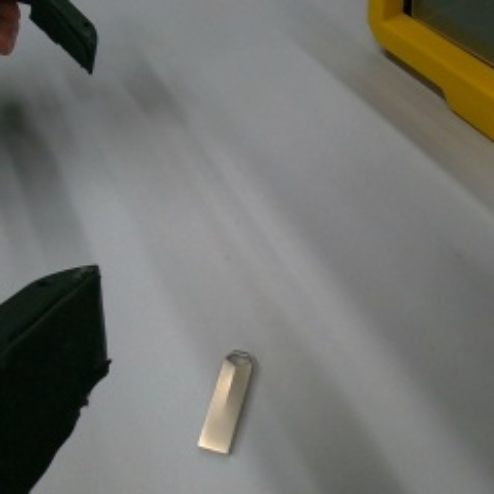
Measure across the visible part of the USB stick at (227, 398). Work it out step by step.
Actual size ≈ 3.9 cm
Endpoints: (213, 449), (242, 350)
Size in pixels = √((242 − 213)² + (449 − 350)²) = 103 px
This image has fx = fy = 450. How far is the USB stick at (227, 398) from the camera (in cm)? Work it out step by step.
Distance = focal length × actual size ÷ size in pixels = 450 × 3.9 ÷ 103 = 17.0 cm
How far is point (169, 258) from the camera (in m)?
0.220
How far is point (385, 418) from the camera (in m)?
0.164
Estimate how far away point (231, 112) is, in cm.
27.7
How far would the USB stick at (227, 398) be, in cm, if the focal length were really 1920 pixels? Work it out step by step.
Distance = focal length × actual size ÷ size in pixels = 1920 × 3.9 ÷ 103 = 72.7 cm
